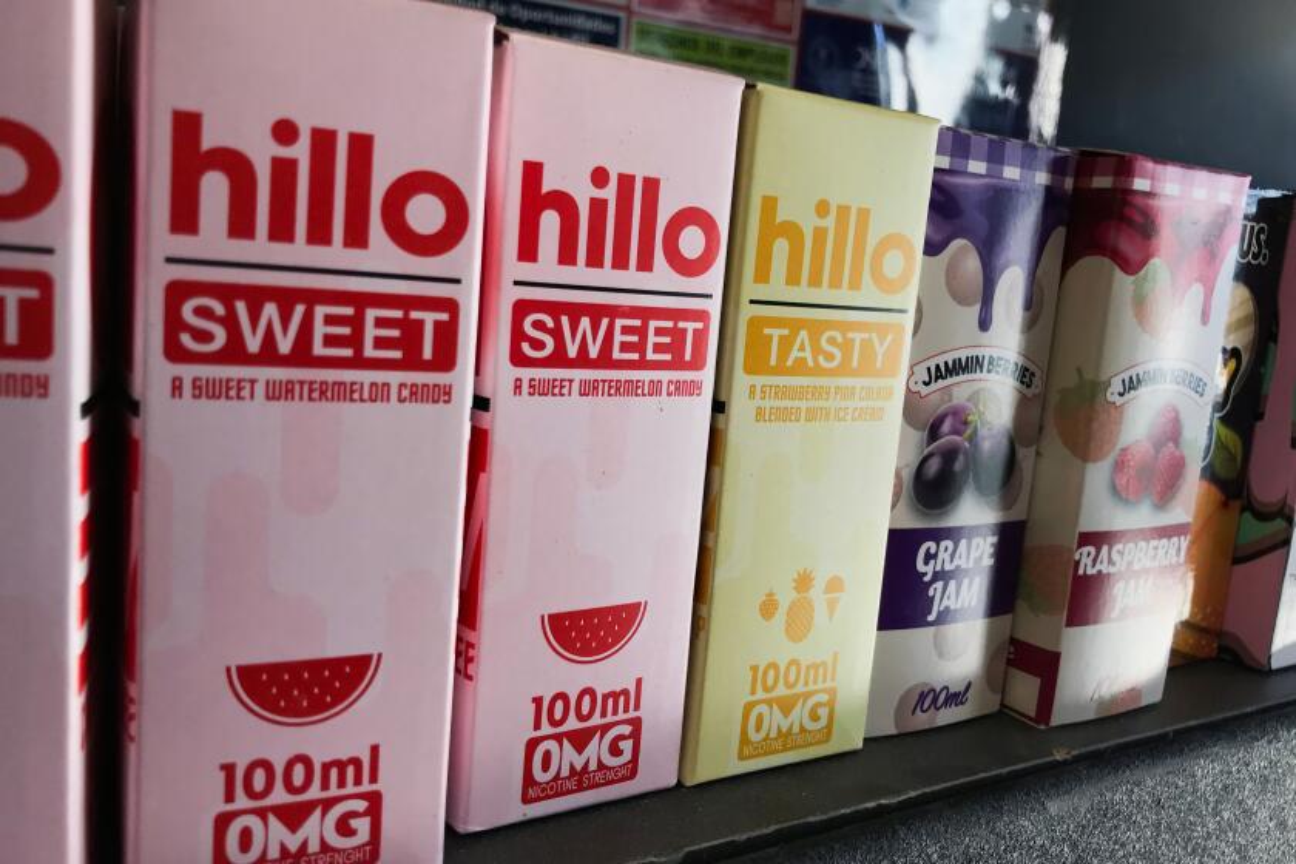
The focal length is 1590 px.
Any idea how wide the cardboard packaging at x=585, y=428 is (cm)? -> 4 cm
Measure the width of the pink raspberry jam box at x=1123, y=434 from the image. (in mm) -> 38 mm
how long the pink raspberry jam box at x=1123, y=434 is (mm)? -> 131 mm
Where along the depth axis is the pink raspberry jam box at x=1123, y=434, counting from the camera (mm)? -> 366 mm
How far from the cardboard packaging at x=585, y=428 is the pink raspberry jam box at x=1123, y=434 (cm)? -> 14 cm
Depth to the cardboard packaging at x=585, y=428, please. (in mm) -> 303 mm
